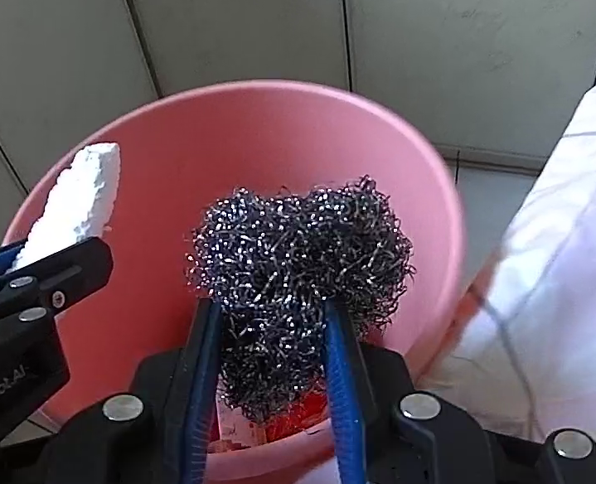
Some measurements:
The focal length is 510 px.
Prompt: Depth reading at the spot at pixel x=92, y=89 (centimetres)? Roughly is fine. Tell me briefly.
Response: Around 74cm.

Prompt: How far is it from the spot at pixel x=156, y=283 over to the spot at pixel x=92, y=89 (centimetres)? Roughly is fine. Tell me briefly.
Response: About 53cm.

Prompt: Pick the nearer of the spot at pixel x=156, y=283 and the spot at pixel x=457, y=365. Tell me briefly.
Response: the spot at pixel x=457, y=365

